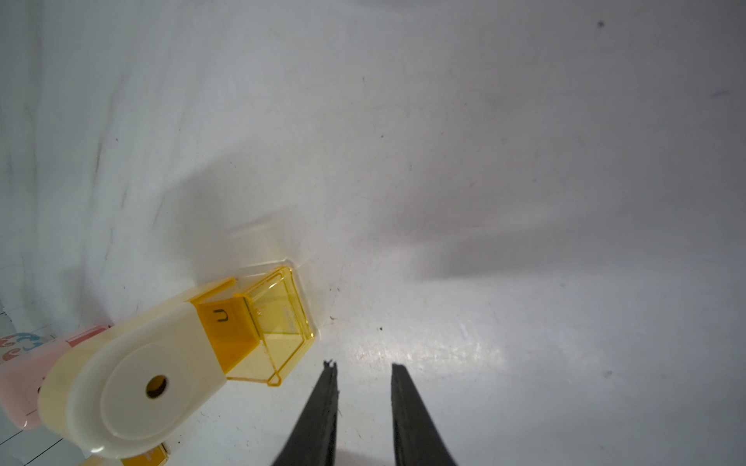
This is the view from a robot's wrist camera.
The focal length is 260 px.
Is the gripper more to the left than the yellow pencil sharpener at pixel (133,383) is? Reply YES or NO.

NO

